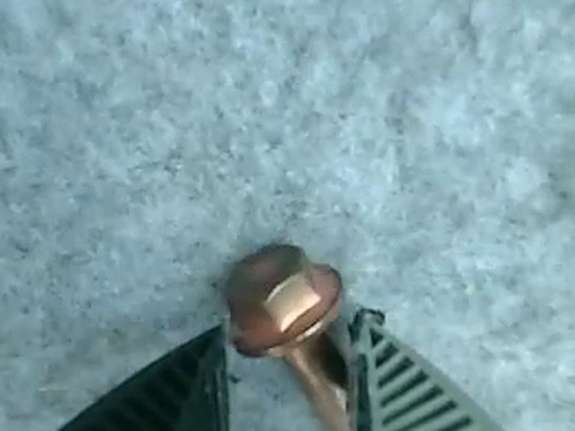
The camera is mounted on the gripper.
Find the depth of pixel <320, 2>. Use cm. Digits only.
10.9
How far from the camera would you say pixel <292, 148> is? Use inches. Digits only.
4.7
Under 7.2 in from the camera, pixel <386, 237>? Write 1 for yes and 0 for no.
1
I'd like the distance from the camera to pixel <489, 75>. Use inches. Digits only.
4.3
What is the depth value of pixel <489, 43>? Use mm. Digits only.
108
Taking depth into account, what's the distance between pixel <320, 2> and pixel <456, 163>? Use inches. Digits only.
1.3
